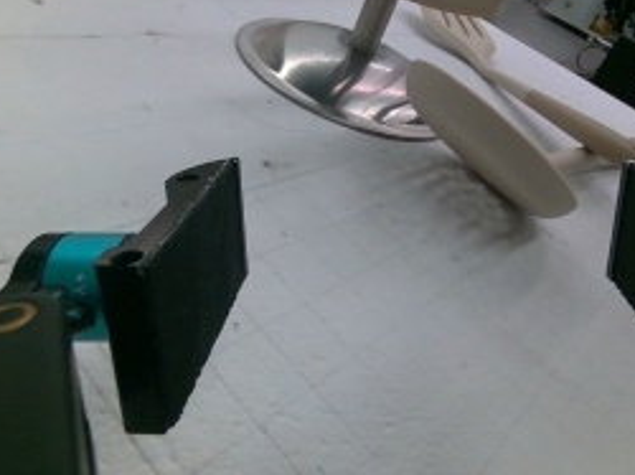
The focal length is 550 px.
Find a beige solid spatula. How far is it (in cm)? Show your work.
Position in the image: (496, 151)
Edges: (413, 101), (571, 188)
Apparent size = √((571 - 413)² + (188 - 101)²) = 180 px
True size ≈ 8.0 cm
Distance from the camera = focal length · true size / apparent size = 550 · 8.0 / 180 = 24.4 cm
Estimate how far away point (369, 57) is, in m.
0.349
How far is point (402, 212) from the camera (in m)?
0.249
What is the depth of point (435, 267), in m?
0.224
